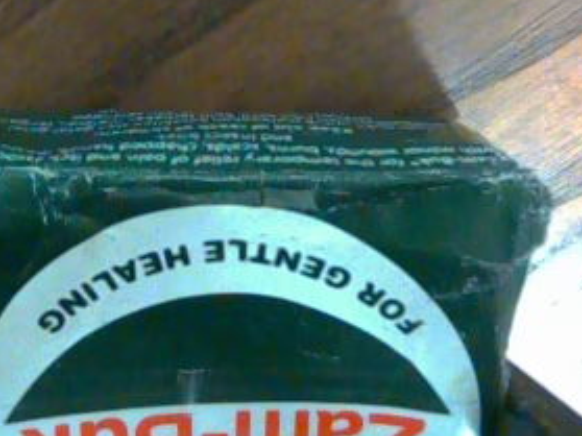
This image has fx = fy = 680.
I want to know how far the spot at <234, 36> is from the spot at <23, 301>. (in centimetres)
4.3 cm
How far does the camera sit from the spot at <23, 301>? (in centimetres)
6.1 cm
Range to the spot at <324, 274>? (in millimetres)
64 mm
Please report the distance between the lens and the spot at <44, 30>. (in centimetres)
8.0 cm
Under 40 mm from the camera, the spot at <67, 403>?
no
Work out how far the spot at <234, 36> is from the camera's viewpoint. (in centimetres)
8.4 cm
